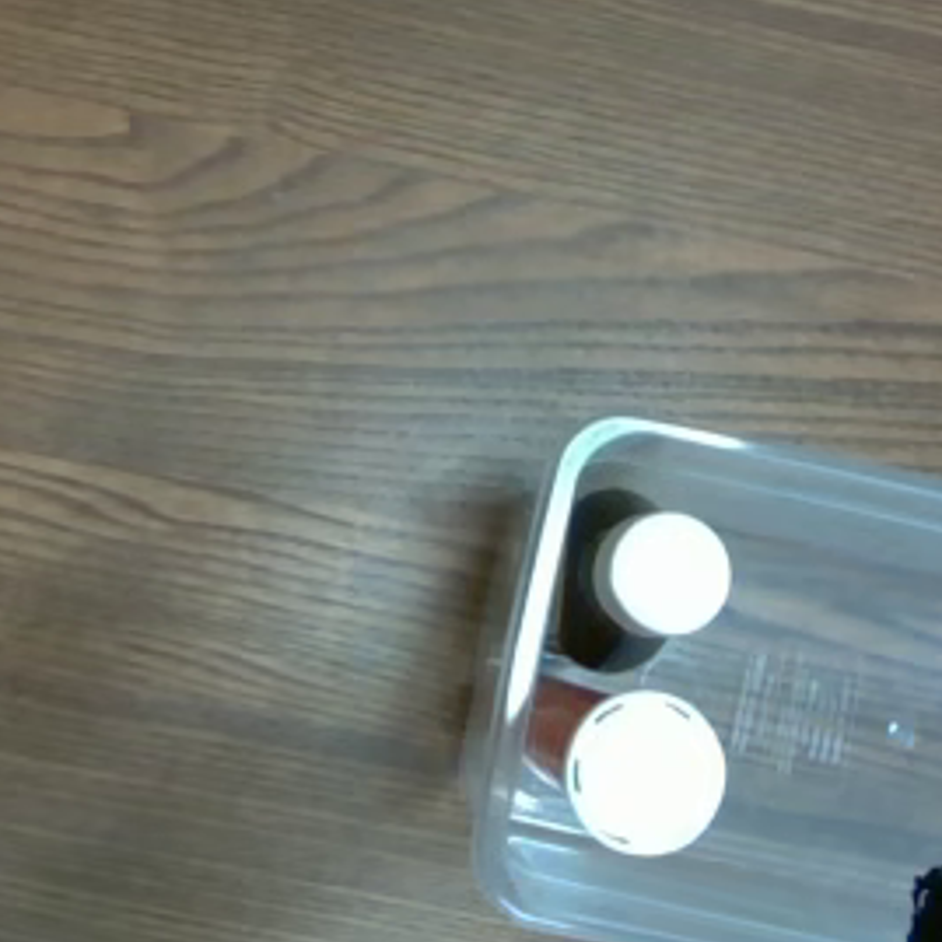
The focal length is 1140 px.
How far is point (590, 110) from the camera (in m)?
0.403
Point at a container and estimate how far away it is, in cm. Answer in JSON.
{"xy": [880, 674], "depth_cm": 39.3}
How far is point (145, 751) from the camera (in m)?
0.371
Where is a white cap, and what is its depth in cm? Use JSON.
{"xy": [646, 761], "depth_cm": 24.0}
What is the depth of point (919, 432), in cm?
40.3
